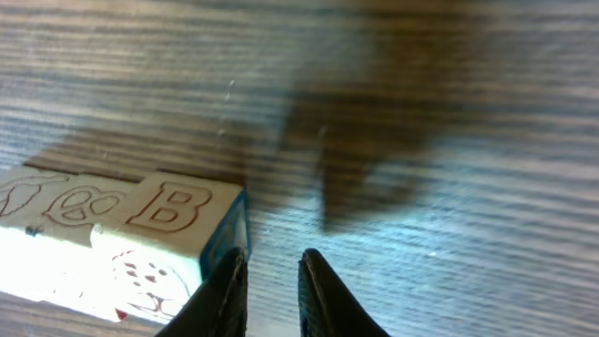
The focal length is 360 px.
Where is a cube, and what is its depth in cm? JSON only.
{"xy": [102, 246], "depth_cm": 9.1}
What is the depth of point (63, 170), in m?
0.13
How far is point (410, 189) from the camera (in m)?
0.09
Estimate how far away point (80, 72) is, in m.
0.10
